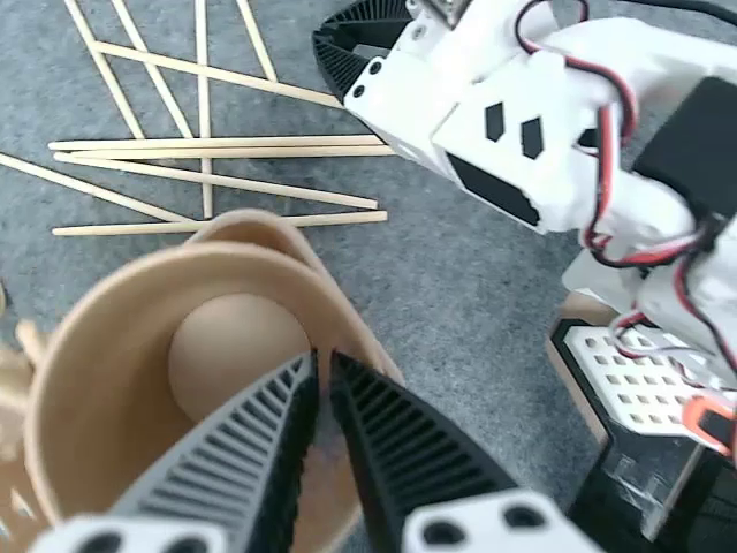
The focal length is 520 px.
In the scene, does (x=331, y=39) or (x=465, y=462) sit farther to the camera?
(x=331, y=39)

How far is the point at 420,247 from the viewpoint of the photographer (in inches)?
10.90

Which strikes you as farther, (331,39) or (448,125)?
(331,39)

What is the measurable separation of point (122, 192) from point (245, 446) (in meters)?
0.237

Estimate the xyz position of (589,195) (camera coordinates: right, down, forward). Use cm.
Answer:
(6.2, -2.2, 14.6)

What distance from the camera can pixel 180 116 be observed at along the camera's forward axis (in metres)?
0.285

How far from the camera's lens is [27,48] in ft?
0.963

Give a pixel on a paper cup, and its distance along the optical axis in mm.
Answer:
(219,345), 210 mm

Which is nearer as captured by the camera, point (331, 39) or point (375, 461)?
point (375, 461)

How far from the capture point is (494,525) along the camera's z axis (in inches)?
2.82

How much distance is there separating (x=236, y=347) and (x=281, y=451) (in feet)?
0.400

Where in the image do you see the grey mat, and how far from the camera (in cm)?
[462,278], 27.6 cm

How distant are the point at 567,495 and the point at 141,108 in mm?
309

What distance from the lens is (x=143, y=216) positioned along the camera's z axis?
28.7cm

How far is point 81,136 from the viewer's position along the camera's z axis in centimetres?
29.0

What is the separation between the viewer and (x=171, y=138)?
0.286 metres

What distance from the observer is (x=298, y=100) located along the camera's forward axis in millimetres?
282

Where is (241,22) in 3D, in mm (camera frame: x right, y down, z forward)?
(-69, -137, 285)
